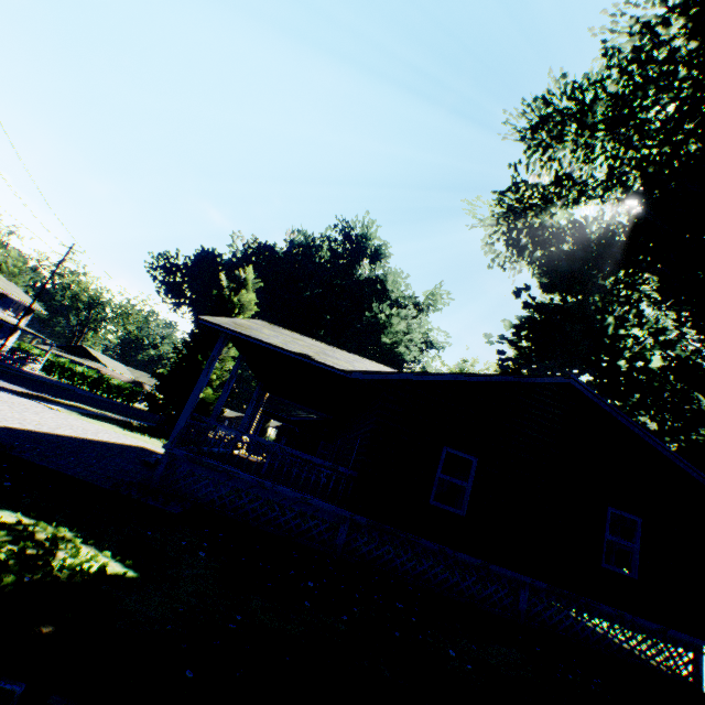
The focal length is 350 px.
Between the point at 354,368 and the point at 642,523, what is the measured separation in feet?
30.7

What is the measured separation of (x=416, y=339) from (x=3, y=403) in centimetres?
3991

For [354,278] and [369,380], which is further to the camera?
[354,278]

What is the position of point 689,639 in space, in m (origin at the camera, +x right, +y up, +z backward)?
(8.80, -7.50, -9.22)

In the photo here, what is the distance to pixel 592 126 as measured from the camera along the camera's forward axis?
1680 cm

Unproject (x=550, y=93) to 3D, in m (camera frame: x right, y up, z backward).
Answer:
(10.42, 13.67, -18.58)

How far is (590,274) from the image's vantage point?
1559cm

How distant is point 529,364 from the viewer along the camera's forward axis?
1471cm

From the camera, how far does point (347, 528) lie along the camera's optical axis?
913 cm

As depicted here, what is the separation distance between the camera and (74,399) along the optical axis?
27.2 meters

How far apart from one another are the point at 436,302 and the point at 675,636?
55.0 m

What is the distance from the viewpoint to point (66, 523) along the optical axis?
5211 millimetres

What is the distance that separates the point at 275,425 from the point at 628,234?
57.8 m

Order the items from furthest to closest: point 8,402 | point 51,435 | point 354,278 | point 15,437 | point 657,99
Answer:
point 354,278, point 8,402, point 657,99, point 51,435, point 15,437

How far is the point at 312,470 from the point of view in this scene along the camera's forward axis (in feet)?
93.2

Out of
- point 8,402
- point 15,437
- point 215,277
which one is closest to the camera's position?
point 15,437

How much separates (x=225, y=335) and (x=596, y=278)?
1592cm

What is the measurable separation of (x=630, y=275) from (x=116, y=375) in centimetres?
8193

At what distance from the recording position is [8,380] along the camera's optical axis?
2302 cm

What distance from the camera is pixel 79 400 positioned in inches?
1105

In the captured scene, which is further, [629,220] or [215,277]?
[215,277]

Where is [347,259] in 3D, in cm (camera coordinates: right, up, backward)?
(-86, 1606, -6081)

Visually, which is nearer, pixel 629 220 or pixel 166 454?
pixel 166 454
